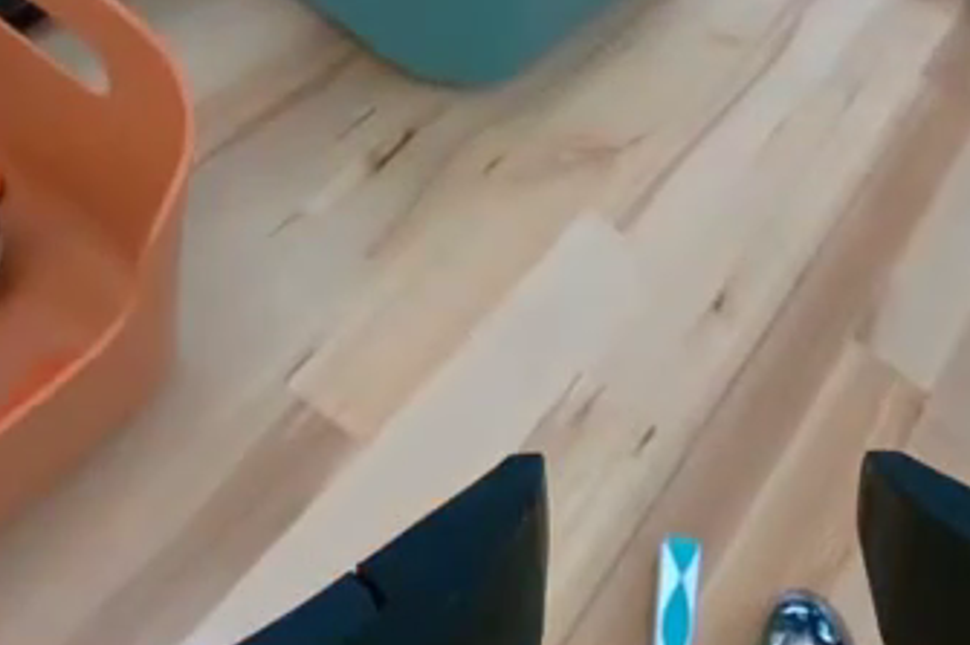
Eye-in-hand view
**Need to know: does aligning with the orange bin at (27, 302) require a leftward move of the jaws? Yes or no?**
Yes

**how much further does the gripper need to advance to be level with the orange bin at (27, 302)
Answer in centimeters.**
21.4

